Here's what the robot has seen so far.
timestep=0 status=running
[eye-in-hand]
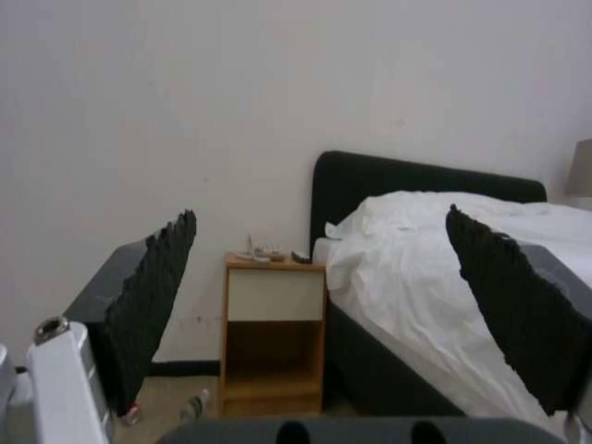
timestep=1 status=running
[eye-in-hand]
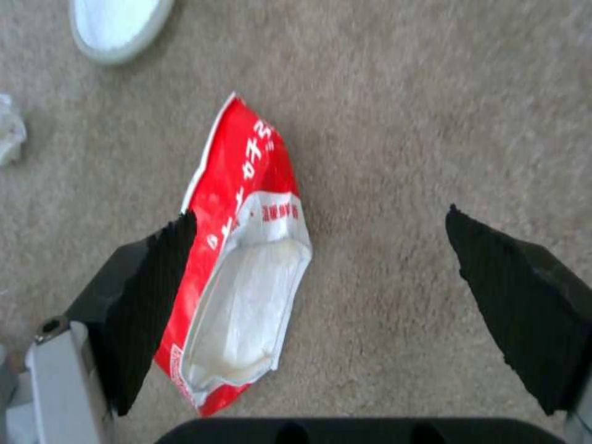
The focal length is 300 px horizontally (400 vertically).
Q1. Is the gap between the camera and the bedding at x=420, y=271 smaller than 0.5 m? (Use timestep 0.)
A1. no

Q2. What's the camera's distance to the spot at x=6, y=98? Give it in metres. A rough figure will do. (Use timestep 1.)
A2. ~0.3 m

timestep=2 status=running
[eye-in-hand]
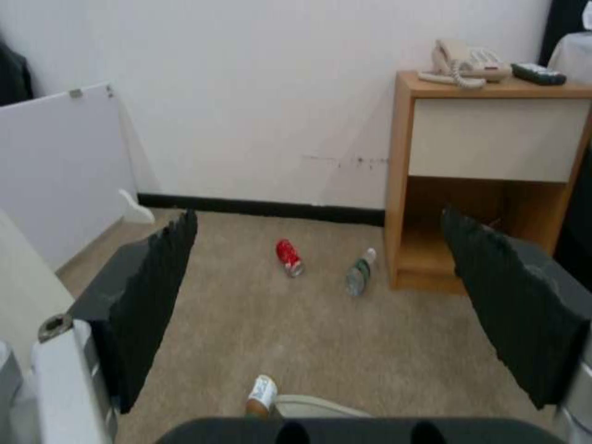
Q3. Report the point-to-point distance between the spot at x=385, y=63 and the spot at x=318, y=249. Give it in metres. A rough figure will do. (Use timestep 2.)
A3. ~0.5 m

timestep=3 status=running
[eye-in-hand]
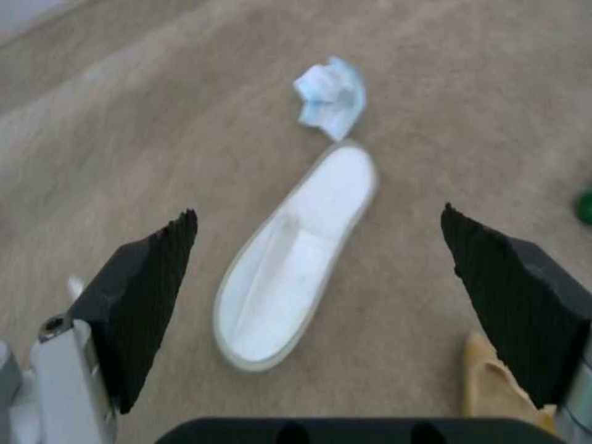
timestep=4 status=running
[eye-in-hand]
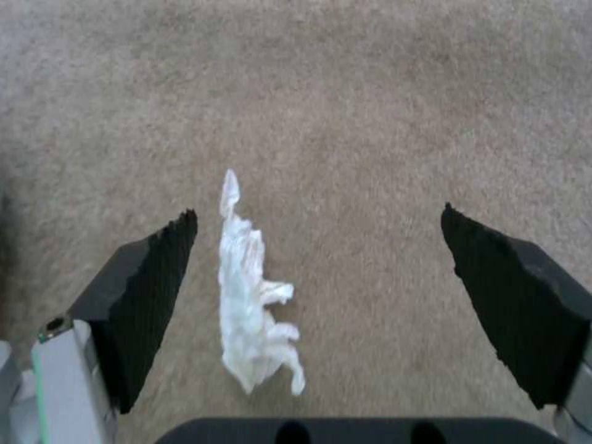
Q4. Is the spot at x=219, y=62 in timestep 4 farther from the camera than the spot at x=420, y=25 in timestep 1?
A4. yes

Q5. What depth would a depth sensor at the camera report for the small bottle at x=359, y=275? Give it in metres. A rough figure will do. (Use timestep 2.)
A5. ~0.9 m

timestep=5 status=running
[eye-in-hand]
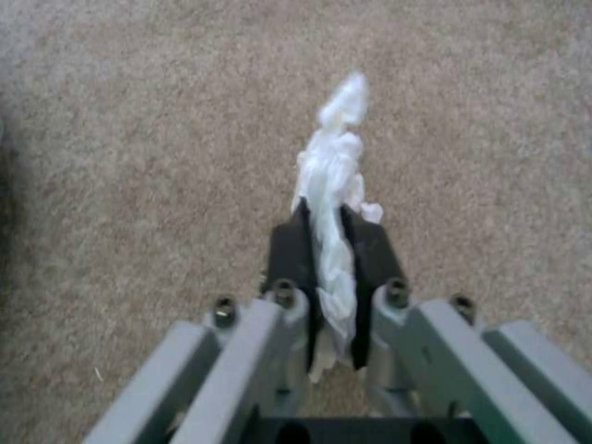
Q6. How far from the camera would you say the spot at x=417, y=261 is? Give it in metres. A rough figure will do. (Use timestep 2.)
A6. ~0.9 m

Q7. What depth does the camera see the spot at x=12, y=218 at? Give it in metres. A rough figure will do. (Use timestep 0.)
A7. ~1.2 m

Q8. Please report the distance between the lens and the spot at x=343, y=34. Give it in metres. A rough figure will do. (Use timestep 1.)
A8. ~0.2 m

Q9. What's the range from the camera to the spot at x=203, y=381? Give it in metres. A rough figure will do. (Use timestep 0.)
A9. ~1.3 m

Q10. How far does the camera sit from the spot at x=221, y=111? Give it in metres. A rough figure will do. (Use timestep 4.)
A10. ~0.3 m

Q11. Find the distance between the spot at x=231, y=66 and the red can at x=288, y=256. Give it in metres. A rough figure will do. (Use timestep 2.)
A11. ~0.6 m

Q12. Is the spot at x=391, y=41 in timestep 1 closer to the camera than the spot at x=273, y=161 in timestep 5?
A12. no

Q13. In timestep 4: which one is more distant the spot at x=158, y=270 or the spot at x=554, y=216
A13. the spot at x=554, y=216

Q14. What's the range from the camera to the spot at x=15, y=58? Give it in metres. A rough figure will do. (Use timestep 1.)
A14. ~0.3 m

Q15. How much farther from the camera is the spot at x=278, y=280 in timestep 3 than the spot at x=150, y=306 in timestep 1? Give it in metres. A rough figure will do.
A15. 0.3 m

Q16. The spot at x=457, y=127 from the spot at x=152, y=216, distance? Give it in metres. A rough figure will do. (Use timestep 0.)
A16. ~1.6 m

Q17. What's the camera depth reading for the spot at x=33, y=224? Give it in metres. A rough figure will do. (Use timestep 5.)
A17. ~0.2 m

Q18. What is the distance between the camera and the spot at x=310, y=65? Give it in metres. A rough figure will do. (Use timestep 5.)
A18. ~0.2 m

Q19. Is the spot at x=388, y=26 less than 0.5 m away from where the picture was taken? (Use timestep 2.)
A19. no

